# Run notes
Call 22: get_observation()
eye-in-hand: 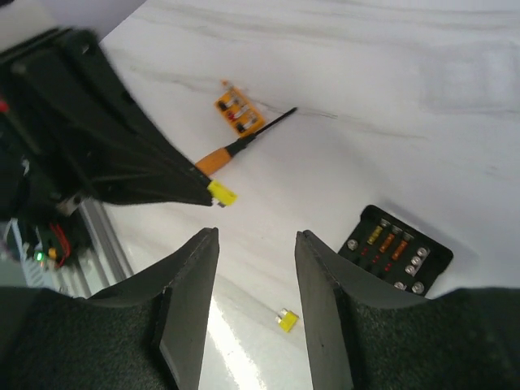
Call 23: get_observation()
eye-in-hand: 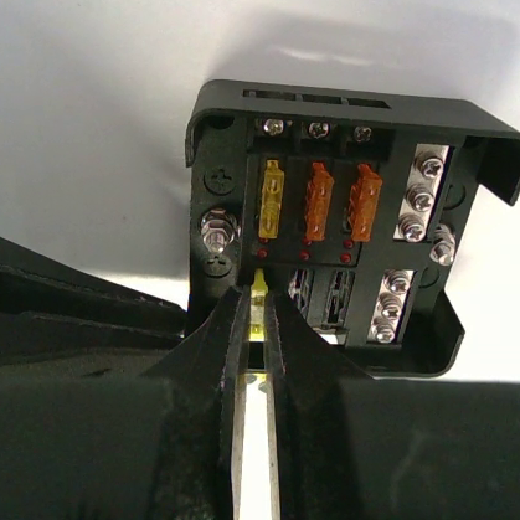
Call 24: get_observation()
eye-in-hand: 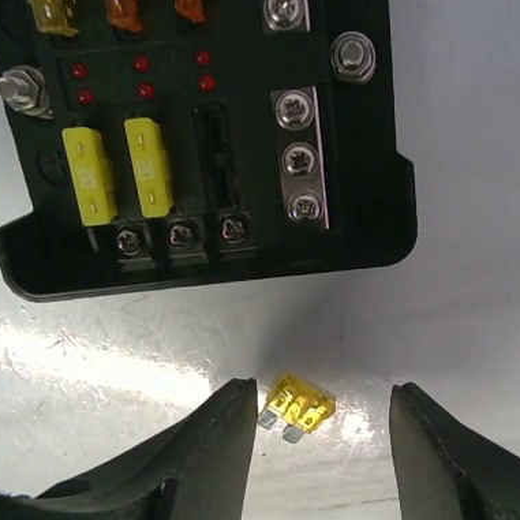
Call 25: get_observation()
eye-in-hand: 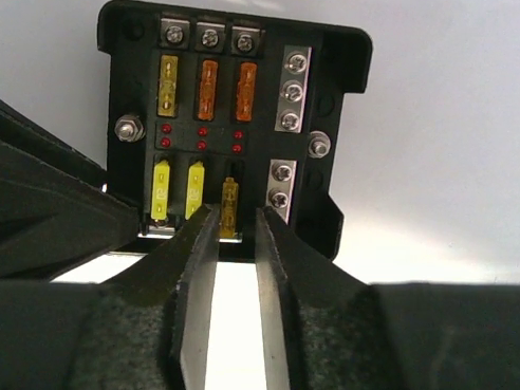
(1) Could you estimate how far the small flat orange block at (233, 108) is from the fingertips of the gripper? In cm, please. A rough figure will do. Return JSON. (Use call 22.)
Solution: {"answer_cm": 32}
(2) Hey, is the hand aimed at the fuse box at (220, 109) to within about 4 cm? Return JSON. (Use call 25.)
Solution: {"answer": true}
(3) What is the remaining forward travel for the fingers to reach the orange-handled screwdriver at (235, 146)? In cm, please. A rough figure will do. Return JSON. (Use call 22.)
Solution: {"answer_cm": 23}
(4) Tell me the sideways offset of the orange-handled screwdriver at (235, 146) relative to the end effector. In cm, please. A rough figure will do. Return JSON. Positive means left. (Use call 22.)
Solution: {"left_cm": 3}
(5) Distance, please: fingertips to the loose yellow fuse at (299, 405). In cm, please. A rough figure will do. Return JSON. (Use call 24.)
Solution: {"answer_cm": 1}
